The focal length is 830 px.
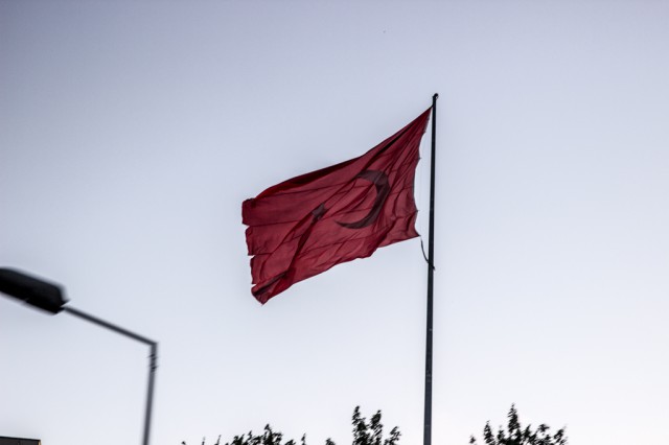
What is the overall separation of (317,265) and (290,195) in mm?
1565

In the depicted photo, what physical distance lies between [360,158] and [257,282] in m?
3.09

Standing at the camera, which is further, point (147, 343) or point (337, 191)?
point (337, 191)

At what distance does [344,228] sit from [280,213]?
1.38 meters

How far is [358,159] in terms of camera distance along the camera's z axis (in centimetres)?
1603

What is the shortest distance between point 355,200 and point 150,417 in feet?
21.5

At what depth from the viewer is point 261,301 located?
15688 millimetres

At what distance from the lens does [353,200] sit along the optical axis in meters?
15.8

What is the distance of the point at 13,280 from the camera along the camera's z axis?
9367mm

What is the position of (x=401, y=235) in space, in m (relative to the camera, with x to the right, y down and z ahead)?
(1.21, 0.24, 14.99)

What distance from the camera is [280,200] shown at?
16.3 metres

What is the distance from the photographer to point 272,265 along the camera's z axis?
52.4 feet

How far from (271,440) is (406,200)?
92.2ft

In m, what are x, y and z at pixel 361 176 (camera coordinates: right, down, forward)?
(0.51, -0.89, 15.92)

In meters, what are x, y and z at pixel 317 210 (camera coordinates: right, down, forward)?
(-0.33, -0.23, 15.95)

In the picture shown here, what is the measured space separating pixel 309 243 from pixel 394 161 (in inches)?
88.2

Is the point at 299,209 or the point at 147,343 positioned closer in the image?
the point at 147,343

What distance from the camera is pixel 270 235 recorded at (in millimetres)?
16188

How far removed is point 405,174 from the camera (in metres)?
15.6

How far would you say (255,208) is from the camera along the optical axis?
53.7 feet
